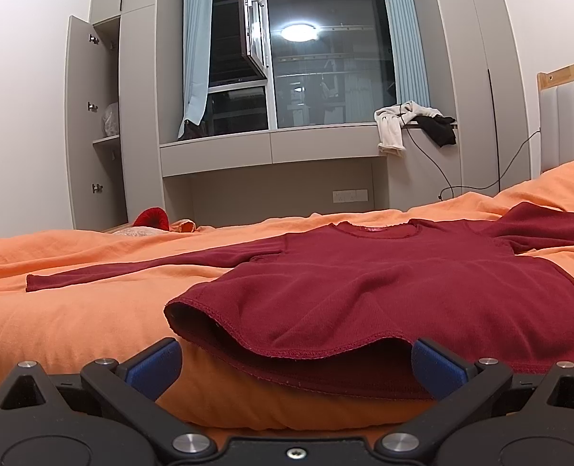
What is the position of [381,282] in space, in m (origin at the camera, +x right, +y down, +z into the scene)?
(0.094, 0.049, 0.343)

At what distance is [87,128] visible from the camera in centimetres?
204.4

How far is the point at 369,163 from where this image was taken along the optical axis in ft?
8.129

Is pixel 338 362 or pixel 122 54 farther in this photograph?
pixel 122 54

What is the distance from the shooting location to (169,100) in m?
2.188

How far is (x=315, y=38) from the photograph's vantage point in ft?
8.719

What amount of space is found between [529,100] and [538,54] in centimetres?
32.8

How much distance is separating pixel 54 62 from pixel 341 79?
215.0 centimetres

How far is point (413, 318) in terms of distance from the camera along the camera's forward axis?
0.844 ft

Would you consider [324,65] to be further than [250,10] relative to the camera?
Yes

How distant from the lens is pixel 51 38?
1.591 meters

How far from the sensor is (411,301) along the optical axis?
287 mm

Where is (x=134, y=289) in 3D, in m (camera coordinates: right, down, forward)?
(-0.167, 0.059, 0.363)

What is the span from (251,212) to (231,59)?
49.88 inches

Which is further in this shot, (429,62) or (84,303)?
(429,62)

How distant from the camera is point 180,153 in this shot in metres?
2.064

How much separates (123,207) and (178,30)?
1396 millimetres
